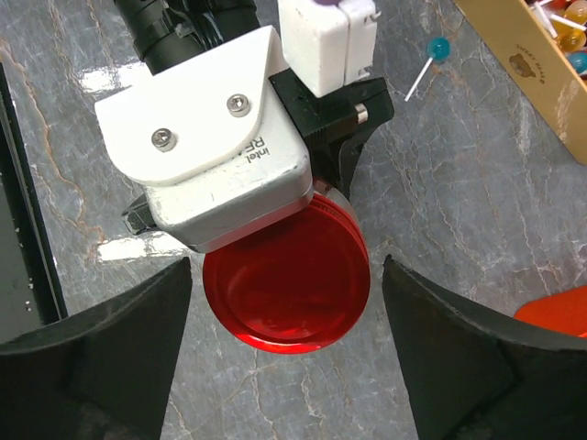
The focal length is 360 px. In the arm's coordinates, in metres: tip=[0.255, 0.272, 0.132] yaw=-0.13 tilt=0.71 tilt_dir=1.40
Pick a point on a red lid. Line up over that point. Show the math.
Red lid: pixel (286, 284)
Where the gripper would land: (287, 270)
Gap right in the picture ≈ 0.000 m
Gap up in the picture ≈ 0.000 m
Picture right, in the arm's axes = (cos(yaw), sin(yaw)) = (cos(-0.13), sin(-0.13)) = (0.992, -0.130)
Picture up, in the arm's axes = (-sin(yaw), cos(yaw)) = (0.130, 0.992)
Move = gap right × picture right + gap up × picture up = 0.000 × (0.992, -0.130) + 0.000 × (0.130, 0.992) = (0.000, 0.000) m
New position = tip + move = (0.255, 0.272) + (0.000, 0.000) = (0.255, 0.272) m
Distance to move = √(0.000² + 0.000²) = 0.000 m
Lined up before moving (within 0.02 m)? 0.000 < 0.02, so yes
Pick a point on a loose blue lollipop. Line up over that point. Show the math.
Loose blue lollipop: pixel (438, 48)
Where the gripper would land: (287, 270)
Gap right in the picture ≈ 0.104 m
Gap up in the picture ≈ 0.120 m
Picture right, in the arm's axes = (cos(yaw), sin(yaw)) = (cos(-0.13), sin(-0.13)) = (0.992, -0.130)
Picture up, in the arm's axes = (-sin(yaw), cos(yaw)) = (0.130, 0.992)
Move = gap right × picture right + gap up × picture up = 0.104 × (0.992, -0.130) + 0.120 × (0.130, 0.992) = (0.119, 0.106) m
New position = tip + move = (0.255, 0.272) + (0.119, 0.106) = (0.374, 0.378) m
Distance to move = √(0.119² + 0.106²) = 0.159 m
Lined up before moving (within 0.02 m)? 0.159 ≥ 0.02, so no
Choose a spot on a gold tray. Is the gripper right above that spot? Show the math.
Gold tray: pixel (541, 64)
Where the gripper would land: (287, 270)
Gap right in the picture ≈ 0.159 m
Gap up in the picture ≈ 0.103 m
Picture right, in the arm's axes = (cos(yaw), sin(yaw)) = (cos(-0.13), sin(-0.13)) = (0.992, -0.130)
Picture up, in the arm's axes = (-sin(yaw), cos(yaw)) = (0.130, 0.992)
Move = gap right × picture right + gap up × picture up = 0.159 × (0.992, -0.130) + 0.103 × (0.130, 0.992) = (0.171, 0.082) m
New position = tip + move = (0.255, 0.272) + (0.171, 0.082) = (0.426, 0.354) m
Distance to move = √(0.171² + 0.082²) = 0.190 m
Lined up (within 0.02 m)? 0.190 ≥ 0.02, so no
